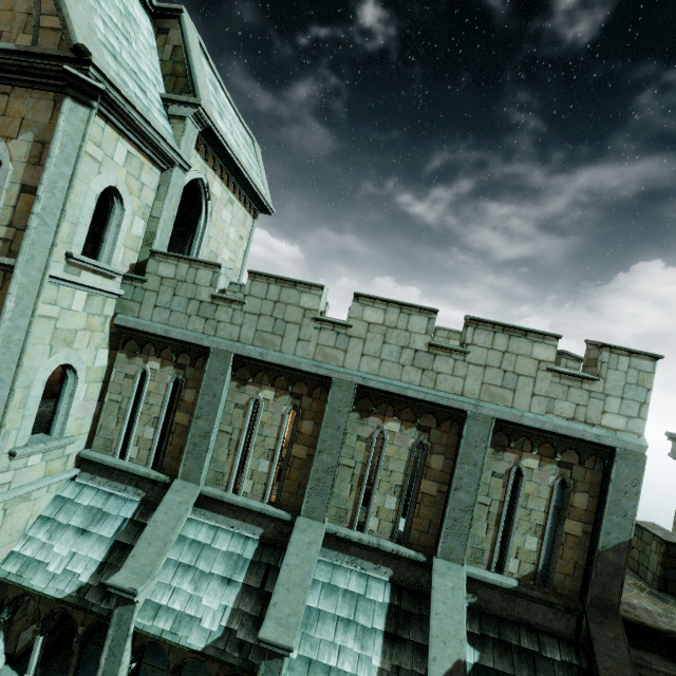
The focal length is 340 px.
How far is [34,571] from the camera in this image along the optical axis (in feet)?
24.4

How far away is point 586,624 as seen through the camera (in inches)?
281

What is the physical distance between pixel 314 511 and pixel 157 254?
7.68m

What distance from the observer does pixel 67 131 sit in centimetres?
684

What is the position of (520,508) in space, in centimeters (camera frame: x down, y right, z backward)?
(386, 412, -764)

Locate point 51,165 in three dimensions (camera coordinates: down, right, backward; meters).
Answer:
(-3.44, -5.72, -6.74)

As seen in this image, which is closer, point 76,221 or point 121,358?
point 76,221

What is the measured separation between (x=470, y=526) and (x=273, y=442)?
4.94 m

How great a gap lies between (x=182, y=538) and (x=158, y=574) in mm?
767

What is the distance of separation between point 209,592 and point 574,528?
8163 mm

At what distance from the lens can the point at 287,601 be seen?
686cm

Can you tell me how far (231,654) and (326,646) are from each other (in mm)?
1896

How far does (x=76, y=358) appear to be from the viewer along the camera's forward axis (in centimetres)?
820

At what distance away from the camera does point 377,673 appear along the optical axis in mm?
6672

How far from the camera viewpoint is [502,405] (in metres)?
7.71

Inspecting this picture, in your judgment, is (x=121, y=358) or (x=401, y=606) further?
(x=121, y=358)

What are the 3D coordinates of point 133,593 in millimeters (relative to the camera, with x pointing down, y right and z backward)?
(4985, -3994, -6605)

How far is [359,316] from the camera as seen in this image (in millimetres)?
8234

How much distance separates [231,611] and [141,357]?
6.36 meters

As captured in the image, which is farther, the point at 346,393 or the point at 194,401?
the point at 194,401

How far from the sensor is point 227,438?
8586 mm
